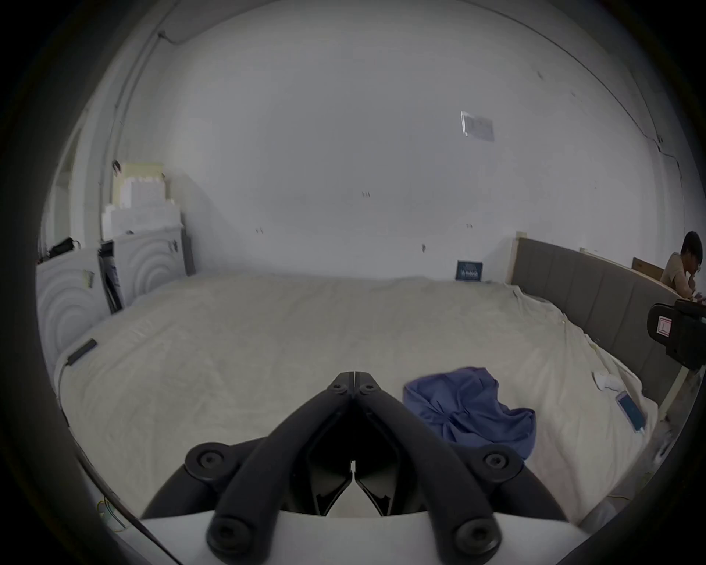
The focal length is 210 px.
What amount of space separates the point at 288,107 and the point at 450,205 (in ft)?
3.692

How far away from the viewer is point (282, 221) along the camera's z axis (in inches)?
44.87

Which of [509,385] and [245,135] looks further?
[245,135]

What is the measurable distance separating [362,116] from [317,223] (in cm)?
67.8

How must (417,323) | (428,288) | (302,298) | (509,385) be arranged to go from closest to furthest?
(509,385)
(417,323)
(302,298)
(428,288)

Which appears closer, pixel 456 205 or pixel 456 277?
pixel 456 205

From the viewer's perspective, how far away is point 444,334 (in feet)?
1.888

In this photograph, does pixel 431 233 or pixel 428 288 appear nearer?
pixel 428 288

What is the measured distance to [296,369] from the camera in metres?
0.431

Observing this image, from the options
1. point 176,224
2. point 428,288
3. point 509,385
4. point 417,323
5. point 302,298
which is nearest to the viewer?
point 509,385

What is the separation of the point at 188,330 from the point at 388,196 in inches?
42.85

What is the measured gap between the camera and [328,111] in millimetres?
925

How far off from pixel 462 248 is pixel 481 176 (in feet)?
1.501

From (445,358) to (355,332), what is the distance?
0.257 meters

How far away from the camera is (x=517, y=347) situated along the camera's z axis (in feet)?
1.553

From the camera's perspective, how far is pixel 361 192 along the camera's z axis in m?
1.063

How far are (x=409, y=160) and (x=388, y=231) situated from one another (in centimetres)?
42.1

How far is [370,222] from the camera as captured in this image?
1109 mm

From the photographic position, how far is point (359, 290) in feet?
3.016

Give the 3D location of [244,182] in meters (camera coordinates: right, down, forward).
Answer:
(-0.674, -0.622, 1.081)

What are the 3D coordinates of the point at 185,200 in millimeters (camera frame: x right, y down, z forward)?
(-1239, -613, 1127)

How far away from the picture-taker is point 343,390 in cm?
9.0

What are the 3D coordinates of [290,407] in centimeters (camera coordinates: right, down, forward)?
(-11.7, 22.8, 32.9)
